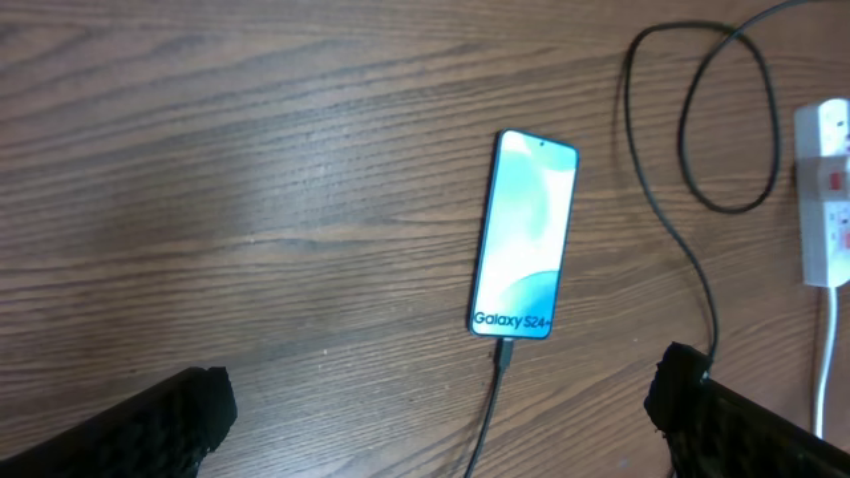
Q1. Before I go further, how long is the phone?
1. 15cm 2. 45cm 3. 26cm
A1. 1

